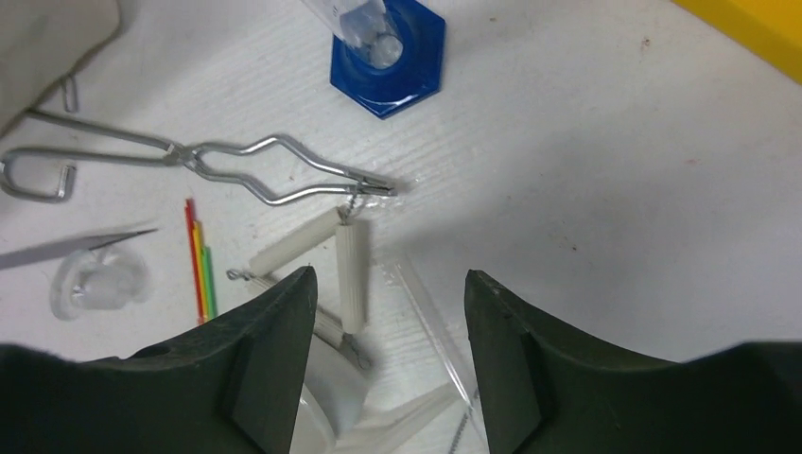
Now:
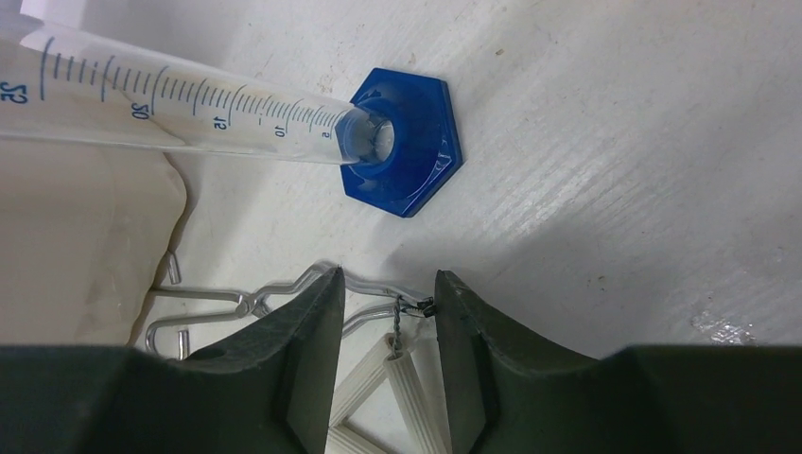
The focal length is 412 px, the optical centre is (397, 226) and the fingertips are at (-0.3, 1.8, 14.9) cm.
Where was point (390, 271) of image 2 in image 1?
[350, 158]
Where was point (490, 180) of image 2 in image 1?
[455, 111]
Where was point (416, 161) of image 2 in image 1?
[408, 77]
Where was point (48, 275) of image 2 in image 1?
out of view
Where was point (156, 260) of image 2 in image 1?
[46, 79]
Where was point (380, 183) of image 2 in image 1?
[371, 83]
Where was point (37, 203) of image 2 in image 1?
out of view
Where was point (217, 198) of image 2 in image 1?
[161, 36]
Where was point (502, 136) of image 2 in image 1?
[474, 82]
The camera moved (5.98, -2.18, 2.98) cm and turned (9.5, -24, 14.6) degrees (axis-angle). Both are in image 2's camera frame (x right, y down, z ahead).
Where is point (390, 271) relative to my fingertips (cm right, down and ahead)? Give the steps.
Match in image 1: (350, 158)
Lens distortion: small
With the camera's turn undone = (350, 158) rotated by (-9.5, 24, -14.6) degrees = (517, 218)
Shift in x = 517 - 390 = 127 px
Pixels from centre = 517 - 397 = 120 px
Depth = (focal length * move right - pixels from centre * move ahead) / shift = (412 * 5.98 - 120 * 2.98) / 127 = (2463.76 - 357.6) / 127 = 2106.16 / 127 = 16.6 cm
Right of the camera = (x - centre x) * depth / focal length = (390 - 397) * 16.6 / 412 = -0.3 cm
Down from the camera = (y - centre y) * depth / focal length = (271 - 226) * 16.6 / 412 = 1.8 cm
From the fingertips = (right, down, depth) - fingertips = (-0.3, 1.8, 16.6) - (-0.3, 1.8, 14.9) = (0.0, 0.0, 1.7) cm
Between the fingers? maybe
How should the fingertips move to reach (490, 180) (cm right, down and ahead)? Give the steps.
Match in image 1: (455, 111)
Lens distortion: small
With the camera's turn undone = (455, 111) rotated by (-9.5, 24, -14.6) degrees = (618, 135)
Shift in x = 618 - 490 = 128 px
Pixels from centre = 618 - 397 = 221 px
Depth = (focal length * move right - pixels from centre * move ahead) / shift = (412 * 5.98 - 221 * 2.98) / 128 = (2463.76 - 658.58) / 128 = 1805.18 / 128 = 14.1 cm
Right of the camera = (x - centre x) * depth / focal length = (490 - 397) * 14.1 / 412 = 3.2 cm
Down from the camera = (y - centre y) * depth / focal length = (180 - 226) * 14.1 / 412 = -1.6 cm
From the fingertips = (right, down, depth) - fingertips = (3.2, -1.6, 14.1) - (-0.3, 1.8, 14.9) = (3.5, -3.4, -0.8) cm
Between the fingers? no
